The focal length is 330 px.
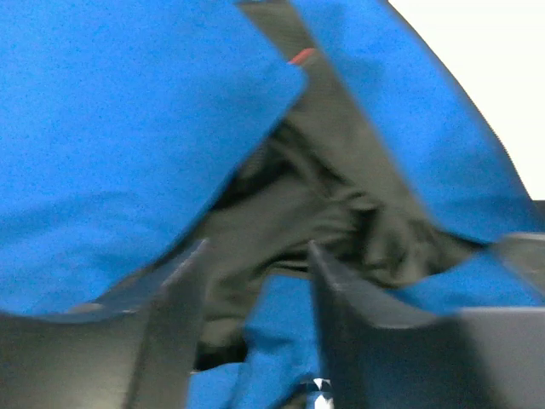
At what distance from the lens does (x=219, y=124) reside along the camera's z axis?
223mm

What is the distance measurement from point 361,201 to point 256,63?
13.1 cm

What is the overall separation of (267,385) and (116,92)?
0.281 meters

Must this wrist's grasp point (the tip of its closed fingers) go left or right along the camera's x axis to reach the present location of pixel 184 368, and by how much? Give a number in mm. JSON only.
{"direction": "left", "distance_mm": 22}

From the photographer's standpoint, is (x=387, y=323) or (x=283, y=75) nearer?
(x=387, y=323)

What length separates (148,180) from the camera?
0.682 ft

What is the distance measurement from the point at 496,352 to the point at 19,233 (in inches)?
9.08

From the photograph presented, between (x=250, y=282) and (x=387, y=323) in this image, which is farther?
(x=250, y=282)

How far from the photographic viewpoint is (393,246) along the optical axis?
276 mm

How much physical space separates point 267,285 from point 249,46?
8.21 inches

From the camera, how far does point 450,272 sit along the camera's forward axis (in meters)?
0.268

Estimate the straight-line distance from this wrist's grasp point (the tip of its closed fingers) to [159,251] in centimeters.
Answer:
8.3

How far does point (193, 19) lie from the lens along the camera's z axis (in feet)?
0.685

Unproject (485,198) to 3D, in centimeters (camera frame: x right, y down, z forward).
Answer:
(15.0, -0.6, 23.0)

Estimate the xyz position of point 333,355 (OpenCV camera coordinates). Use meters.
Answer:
(0.017, 0.040, 0.089)

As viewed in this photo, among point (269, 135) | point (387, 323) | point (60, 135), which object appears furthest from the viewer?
point (269, 135)

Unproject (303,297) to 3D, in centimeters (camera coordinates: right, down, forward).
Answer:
(3.1, 8.7, 31.9)

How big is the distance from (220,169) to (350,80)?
4.28 inches

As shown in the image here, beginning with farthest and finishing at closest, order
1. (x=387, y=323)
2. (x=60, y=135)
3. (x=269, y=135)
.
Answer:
1. (x=269, y=135)
2. (x=60, y=135)
3. (x=387, y=323)

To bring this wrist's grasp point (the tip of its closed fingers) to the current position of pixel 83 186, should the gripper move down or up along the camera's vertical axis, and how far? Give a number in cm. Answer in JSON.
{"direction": "up", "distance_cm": 3.0}

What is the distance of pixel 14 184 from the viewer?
189 mm

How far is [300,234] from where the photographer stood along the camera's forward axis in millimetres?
309

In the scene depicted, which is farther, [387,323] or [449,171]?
[449,171]

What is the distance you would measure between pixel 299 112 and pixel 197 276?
0.515 ft

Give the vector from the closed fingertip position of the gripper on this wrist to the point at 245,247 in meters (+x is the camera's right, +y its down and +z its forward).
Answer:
(-0.015, 0.016, 0.123)

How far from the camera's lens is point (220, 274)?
0.265 meters

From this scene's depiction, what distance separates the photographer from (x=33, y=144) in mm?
190
